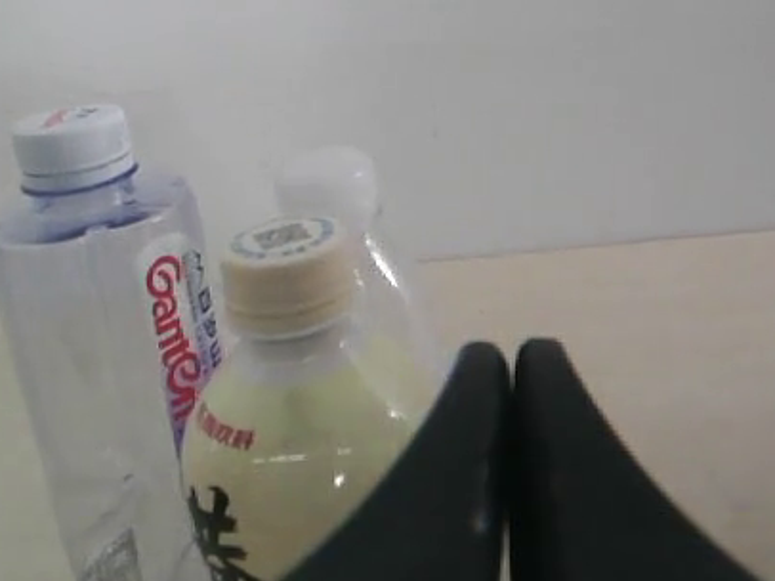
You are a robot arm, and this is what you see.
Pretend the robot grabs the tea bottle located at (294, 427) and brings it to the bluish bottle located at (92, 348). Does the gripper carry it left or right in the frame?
left
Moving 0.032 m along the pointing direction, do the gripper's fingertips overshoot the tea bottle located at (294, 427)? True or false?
false
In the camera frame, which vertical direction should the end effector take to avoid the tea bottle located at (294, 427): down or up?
up
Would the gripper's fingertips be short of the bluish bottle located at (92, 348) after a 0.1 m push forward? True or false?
true
